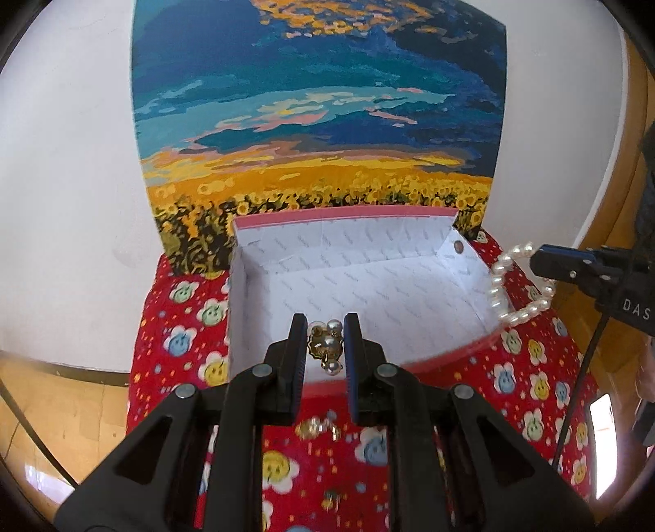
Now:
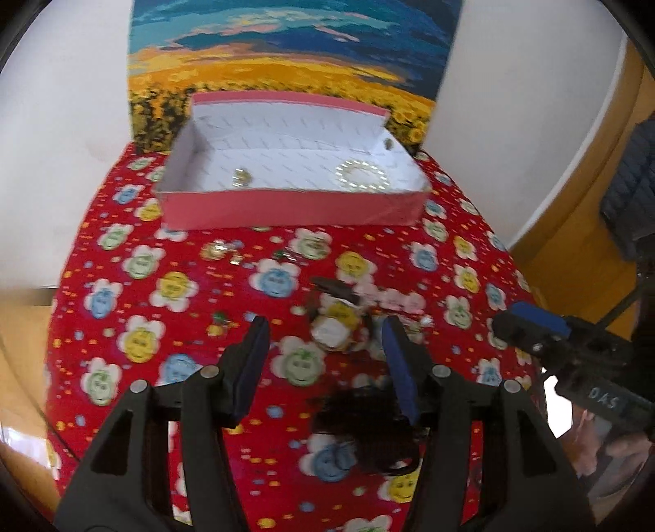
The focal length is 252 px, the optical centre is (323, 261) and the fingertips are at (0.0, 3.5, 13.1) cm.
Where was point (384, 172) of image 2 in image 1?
[458, 283]
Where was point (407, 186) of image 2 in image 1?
[483, 298]
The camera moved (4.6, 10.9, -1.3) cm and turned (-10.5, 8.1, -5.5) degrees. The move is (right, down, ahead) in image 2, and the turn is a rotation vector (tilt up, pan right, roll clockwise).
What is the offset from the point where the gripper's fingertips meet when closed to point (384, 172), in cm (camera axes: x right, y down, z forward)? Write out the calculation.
In image 1: (458, 283)
Lens distortion: too large to triangulate
Depth ≈ 32.4 cm
Right of the camera ≈ 8.4 cm
Down from the camera ≈ -12.2 cm
From the fingertips = (right, down, depth) - fingertips = (8.4, -12.2, 32.4) - (0.0, 3.5, 13.1) = (8.4, -15.7, 19.3) cm
If I closed now, would that point be between the fingertips? no
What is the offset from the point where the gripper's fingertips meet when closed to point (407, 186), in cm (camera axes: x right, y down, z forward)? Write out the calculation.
In image 1: (483, 298)
Lens distortion: too large to triangulate
Depth ≈ 30.5 cm
Right of the camera ≈ 10.9 cm
Down from the camera ≈ -9.7 cm
From the fingertips = (right, down, depth) - fingertips = (10.9, -9.7, 30.5) - (0.0, 3.5, 13.1) = (10.9, -13.2, 17.4) cm
If I closed now, would that point be between the fingertips? no
